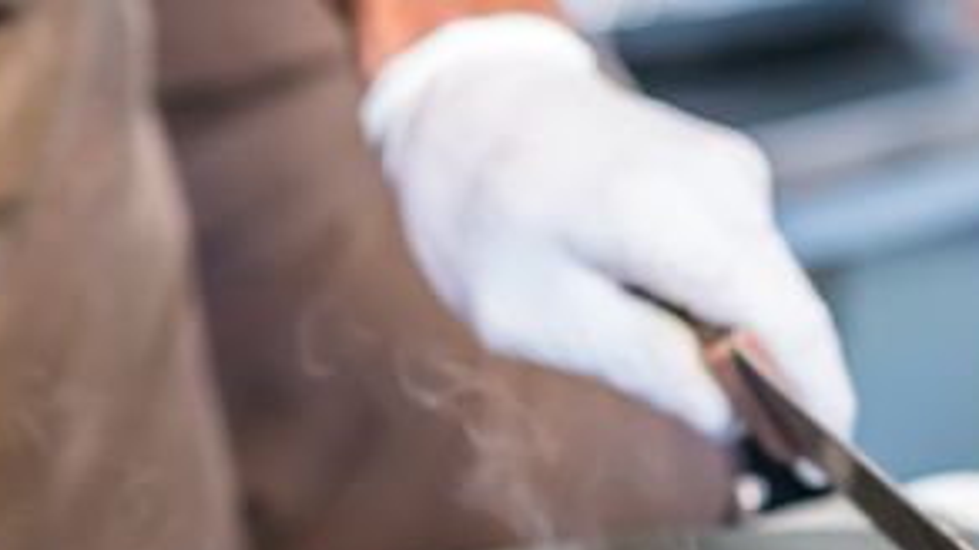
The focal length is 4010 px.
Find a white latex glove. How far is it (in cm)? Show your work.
Pixel: (591, 219)
Opposite edges: (383, 68), (853, 410)
Span in pixels = sqrt((853 - 383)^2 + (410 - 68)^2) = 581 px
Actual span: about 16.5 cm
Depth = focal length * actual span / span in pixels = 4010 * 16.5 / 581 = 113.9 cm
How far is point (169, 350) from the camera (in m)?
1.24
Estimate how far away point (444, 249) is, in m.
1.21
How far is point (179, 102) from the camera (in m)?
1.43
